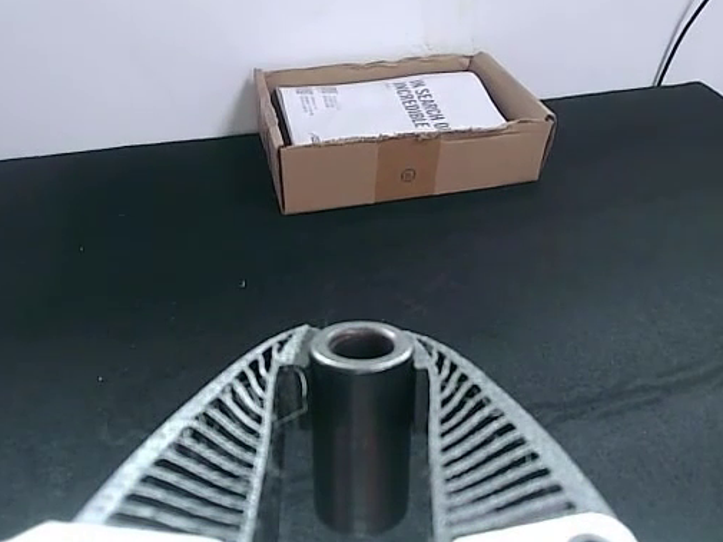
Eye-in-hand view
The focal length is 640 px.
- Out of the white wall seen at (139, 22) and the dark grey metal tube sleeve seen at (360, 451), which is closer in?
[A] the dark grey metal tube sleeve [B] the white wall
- [A] the dark grey metal tube sleeve
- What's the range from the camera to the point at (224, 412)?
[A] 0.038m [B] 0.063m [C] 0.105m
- [C] 0.105m
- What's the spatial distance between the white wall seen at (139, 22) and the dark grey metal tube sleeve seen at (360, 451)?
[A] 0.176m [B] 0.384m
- [B] 0.384m
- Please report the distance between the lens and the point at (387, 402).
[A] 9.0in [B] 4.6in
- [B] 4.6in
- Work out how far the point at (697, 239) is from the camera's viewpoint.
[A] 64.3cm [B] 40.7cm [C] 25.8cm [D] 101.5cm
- [B] 40.7cm
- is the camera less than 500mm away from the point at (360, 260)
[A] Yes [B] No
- [A] Yes
